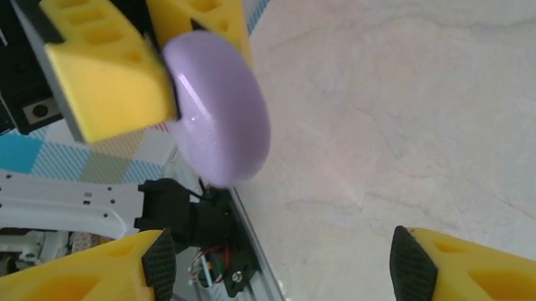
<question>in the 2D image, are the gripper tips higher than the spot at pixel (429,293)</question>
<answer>Yes</answer>
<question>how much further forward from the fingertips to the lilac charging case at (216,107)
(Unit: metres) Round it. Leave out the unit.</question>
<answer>0.02</answer>
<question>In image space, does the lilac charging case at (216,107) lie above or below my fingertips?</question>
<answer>Above</answer>
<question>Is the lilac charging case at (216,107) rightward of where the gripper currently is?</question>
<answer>No</answer>
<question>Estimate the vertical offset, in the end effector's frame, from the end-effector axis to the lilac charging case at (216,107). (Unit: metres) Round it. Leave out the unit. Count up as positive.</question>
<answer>0.03</answer>
